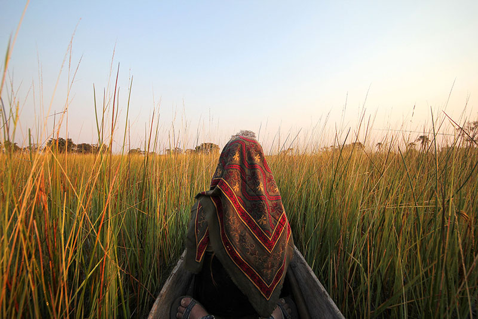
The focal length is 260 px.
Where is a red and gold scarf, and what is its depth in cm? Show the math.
Position in the image: (243, 224)
Opposite edges: (230, 140), (259, 314)
Size in pixels = sqrt((259 - 230)**2 + (314 - 140)**2) = 176 px
Real size ~ 82.0 cm
Distance = focal length * real size / size in pixels = 260 * 82.0 / 176 = 121.1 cm
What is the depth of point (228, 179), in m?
1.22
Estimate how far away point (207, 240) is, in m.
1.23
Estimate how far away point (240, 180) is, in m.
1.24
